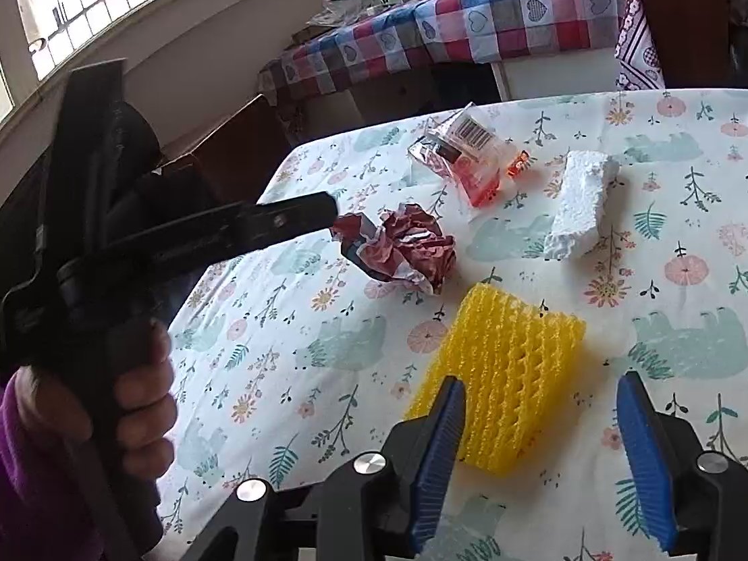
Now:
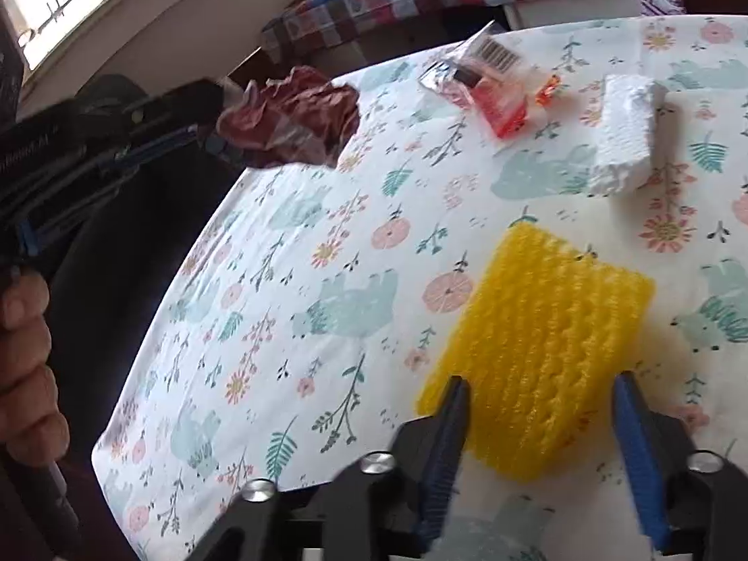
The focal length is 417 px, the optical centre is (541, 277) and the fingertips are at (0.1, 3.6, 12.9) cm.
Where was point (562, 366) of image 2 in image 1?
[517, 392]
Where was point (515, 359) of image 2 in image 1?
[481, 384]
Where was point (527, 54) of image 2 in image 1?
[502, 129]
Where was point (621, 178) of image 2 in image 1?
[569, 247]
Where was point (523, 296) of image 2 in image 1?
[485, 341]
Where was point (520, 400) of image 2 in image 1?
[479, 419]
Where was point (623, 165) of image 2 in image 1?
[572, 235]
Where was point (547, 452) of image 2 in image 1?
[500, 460]
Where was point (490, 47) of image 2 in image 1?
[469, 126]
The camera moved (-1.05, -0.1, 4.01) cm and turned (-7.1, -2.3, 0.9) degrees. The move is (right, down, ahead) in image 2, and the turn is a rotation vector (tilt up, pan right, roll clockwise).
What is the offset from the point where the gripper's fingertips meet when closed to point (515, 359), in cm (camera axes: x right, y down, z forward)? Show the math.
In image 1: (481, 384)
Lens distortion: too large to triangulate
Depth by eye ≈ 12.8 cm
Right of the camera = (x − centre x) × depth / focal length = (515 − 541) × 12.8 / 417 = -0.8 cm
Down from the camera = (y − centre y) × depth / focal length = (359 − 277) × 12.8 / 417 = 2.5 cm
Offset = (right, down, depth) − fingertips = (-0.8, 2.5, 12.8) − (0.1, 3.6, 12.9) = (-0.9, -1.1, -0.1) cm
Between the fingers? maybe
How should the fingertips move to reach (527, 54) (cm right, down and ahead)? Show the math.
In image 1: (502, 129)
Lens distortion: too large to triangulate
Depth by eye ≈ 27.9 cm
Right of the camera ≈ -1.0 cm
Down from the camera ≈ -16.7 cm
Offset = (right, down, depth) − fingertips = (-1.0, -16.7, 27.9) − (0.1, 3.6, 12.9) = (-1.1, -20.3, 15.0) cm
Between the fingers? no
